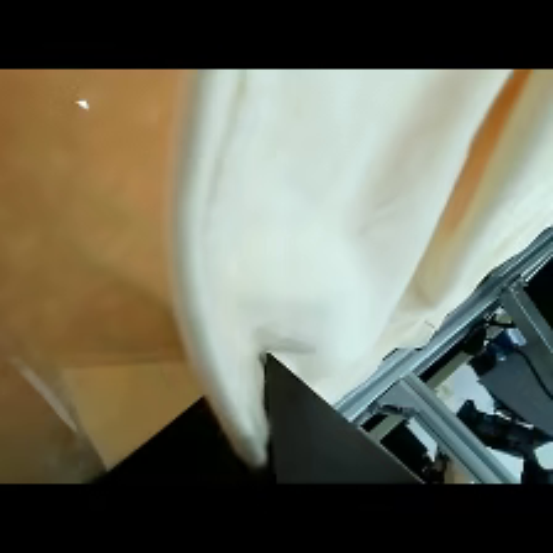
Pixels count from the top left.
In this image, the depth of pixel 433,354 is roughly 52.2 centimeters.
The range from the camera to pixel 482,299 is 56.8 centimeters.
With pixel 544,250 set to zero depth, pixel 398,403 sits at -14.3 centimeters.
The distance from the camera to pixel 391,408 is 48.7 centimeters.
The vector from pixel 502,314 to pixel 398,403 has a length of 18.0 centimeters.
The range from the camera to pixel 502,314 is 58.9 centimeters.
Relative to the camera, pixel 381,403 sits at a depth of 48.1 centimeters.
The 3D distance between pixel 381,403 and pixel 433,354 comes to 7.7 centimeters.
